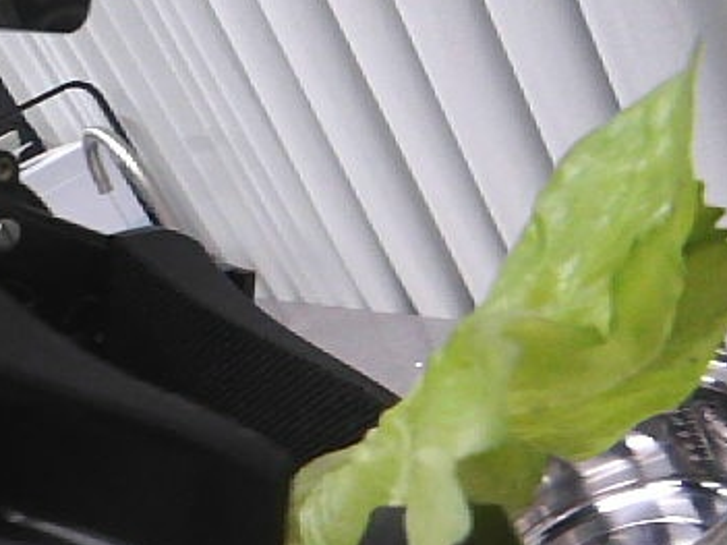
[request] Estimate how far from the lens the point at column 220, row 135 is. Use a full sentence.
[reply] The camera sees the point at column 220, row 135 at a depth of 139.9 cm.
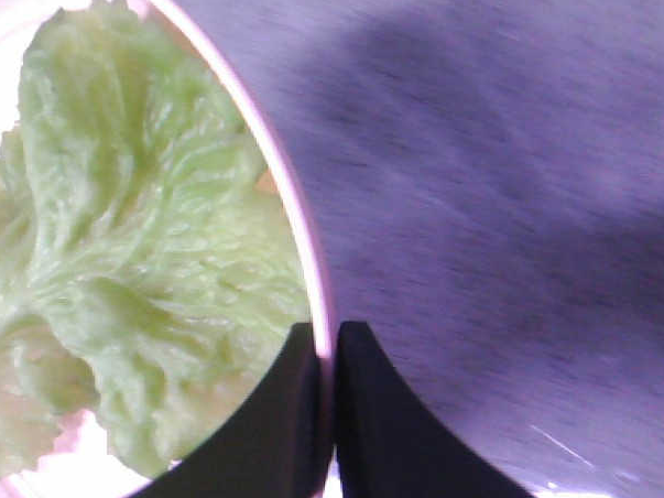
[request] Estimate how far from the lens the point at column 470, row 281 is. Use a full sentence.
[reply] The camera sees the point at column 470, row 281 at a depth of 24.2 cm.
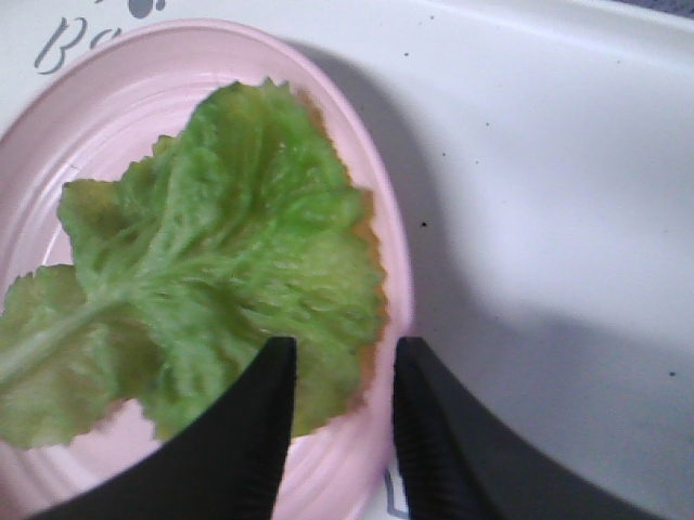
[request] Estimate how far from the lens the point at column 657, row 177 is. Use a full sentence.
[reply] The camera sees the point at column 657, row 177 at a depth of 15.8 cm.
